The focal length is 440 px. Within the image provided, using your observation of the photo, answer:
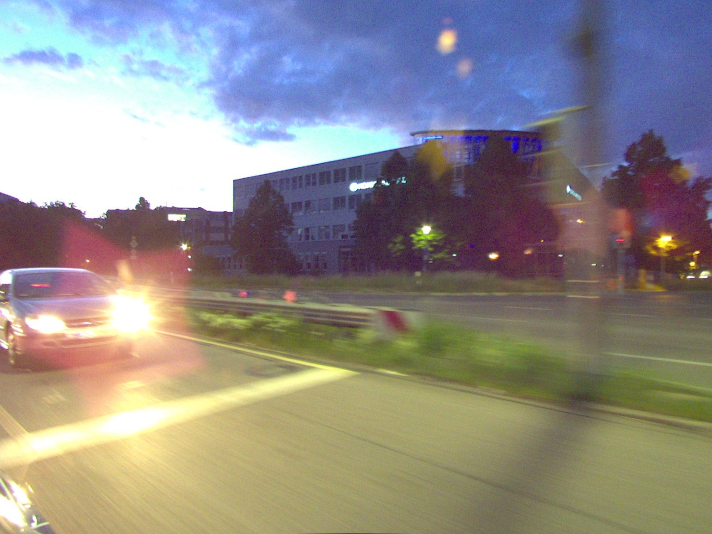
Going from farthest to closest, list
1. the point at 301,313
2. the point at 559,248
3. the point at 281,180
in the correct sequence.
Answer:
the point at 281,180
the point at 559,248
the point at 301,313

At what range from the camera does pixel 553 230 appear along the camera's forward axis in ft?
125

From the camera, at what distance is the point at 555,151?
541 centimetres

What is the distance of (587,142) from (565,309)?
11.4 metres

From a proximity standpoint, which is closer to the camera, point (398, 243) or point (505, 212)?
point (505, 212)

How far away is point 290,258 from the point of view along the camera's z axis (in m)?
49.2

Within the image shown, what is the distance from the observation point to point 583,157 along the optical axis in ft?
17.4

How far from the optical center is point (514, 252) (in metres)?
37.5

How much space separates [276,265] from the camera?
52112mm

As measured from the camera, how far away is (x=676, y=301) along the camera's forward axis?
17.9 metres

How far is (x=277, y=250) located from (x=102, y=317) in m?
51.8

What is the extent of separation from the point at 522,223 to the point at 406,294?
1645cm

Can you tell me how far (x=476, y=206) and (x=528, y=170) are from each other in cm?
566

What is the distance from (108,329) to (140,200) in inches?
2854

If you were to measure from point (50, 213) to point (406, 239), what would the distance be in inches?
2187

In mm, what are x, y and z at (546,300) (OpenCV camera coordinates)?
(7990, 1374, 18598)

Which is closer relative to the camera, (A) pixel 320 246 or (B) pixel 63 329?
(B) pixel 63 329

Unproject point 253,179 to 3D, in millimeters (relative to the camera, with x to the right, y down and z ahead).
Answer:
(-16001, -13254, 69284)

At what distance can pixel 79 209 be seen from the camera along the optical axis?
75699mm

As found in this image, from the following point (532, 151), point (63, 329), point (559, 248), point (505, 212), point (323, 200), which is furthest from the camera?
point (323, 200)

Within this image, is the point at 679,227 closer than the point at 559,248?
Yes

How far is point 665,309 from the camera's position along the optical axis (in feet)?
49.1

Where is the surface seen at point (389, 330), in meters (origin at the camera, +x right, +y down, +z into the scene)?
(0.57, 1.04, 7.54)
